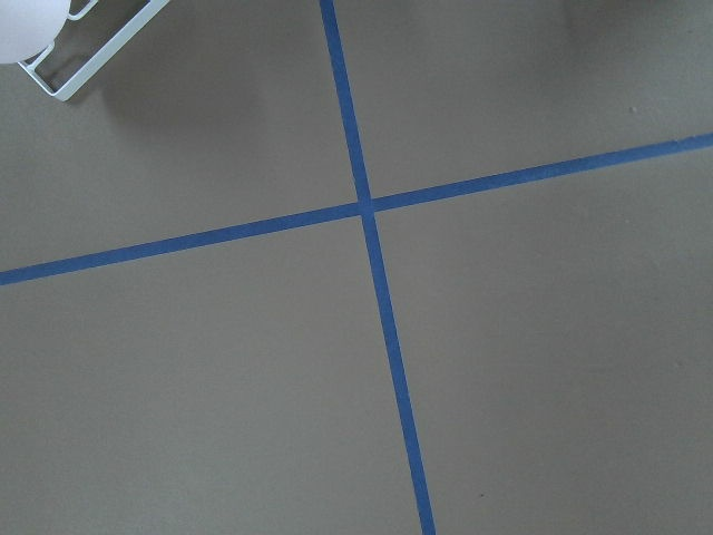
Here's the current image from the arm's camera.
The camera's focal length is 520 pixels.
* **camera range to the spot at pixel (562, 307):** 38.6 cm.
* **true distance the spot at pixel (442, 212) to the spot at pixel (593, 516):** 25.7 cm.
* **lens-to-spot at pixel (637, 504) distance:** 39.1 cm.
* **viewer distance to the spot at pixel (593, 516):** 39.2 cm.
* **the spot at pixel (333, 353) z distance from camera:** 38.9 cm.
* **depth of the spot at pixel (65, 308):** 38.9 cm.
